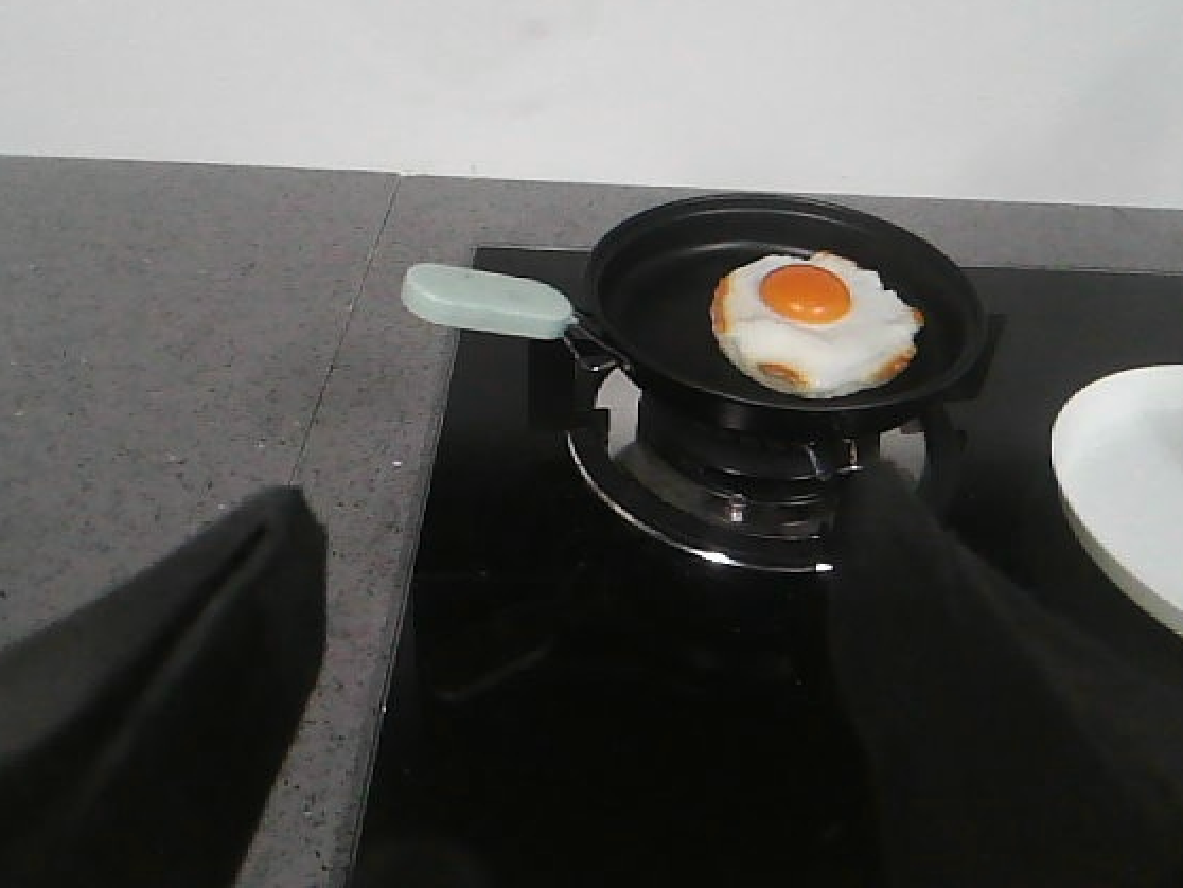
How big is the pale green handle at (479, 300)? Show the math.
Physical size ≈ 6.4 cm
Edges: (404, 287), (575, 318)
Apparent size = √((575 − 404)² + (318 − 287)²) = 174 px
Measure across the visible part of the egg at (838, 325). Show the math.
Physical size ≈ 8.9 cm
Edges: (713, 325), (921, 325)
Apparent size = 921 − 713 = 208 px
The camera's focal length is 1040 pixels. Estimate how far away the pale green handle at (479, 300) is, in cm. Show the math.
Depth = focal length × physical size ÷ apparent size = 1040 × 6.4 ÷ 174 = 38.3 cm
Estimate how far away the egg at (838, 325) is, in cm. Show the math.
Depth = focal length × physical size ÷ apparent size = 1040 × 8.9 ÷ 208 = 44.5 cm
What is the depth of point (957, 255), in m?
0.654
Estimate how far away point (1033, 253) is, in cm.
66.1
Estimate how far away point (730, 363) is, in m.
0.431
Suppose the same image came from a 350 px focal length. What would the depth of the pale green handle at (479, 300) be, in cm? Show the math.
Depth = focal length × physical size ÷ apparent size = 350 × 6.4 ÷ 174 = 12.9 cm
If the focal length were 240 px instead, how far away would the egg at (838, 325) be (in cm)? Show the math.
Depth = focal length × physical size ÷ apparent size = 240 × 8.9 ÷ 208 = 10.3 cm
